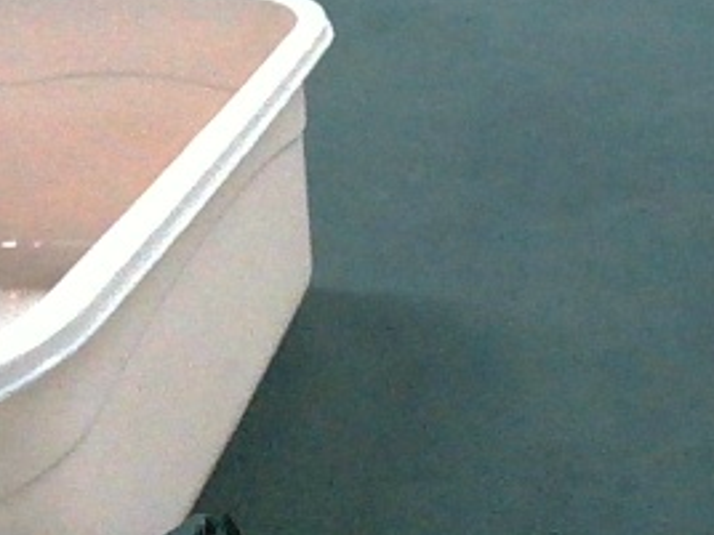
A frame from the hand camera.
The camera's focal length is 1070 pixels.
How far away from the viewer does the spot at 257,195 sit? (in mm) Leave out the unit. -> 446
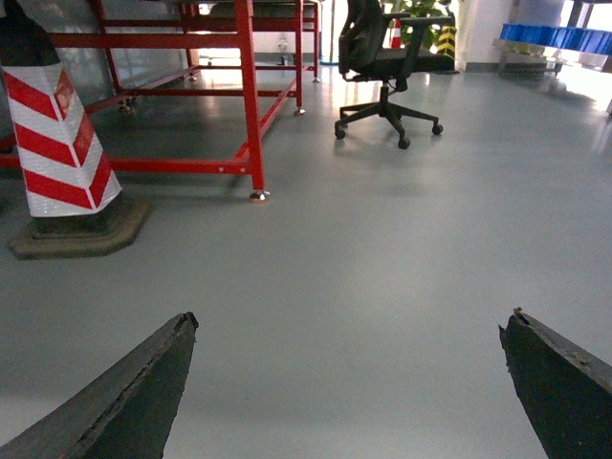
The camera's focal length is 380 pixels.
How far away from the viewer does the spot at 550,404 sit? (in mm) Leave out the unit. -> 82
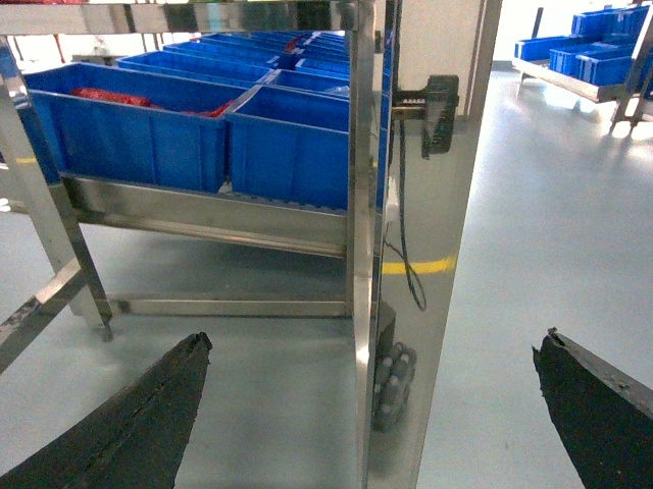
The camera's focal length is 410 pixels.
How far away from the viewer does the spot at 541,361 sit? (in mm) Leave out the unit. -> 98
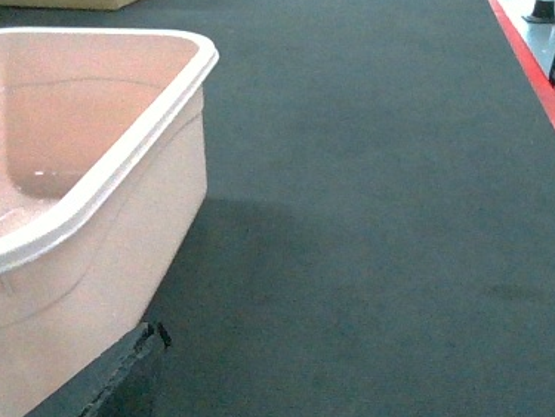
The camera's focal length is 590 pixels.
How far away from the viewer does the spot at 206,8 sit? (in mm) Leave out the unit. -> 1239
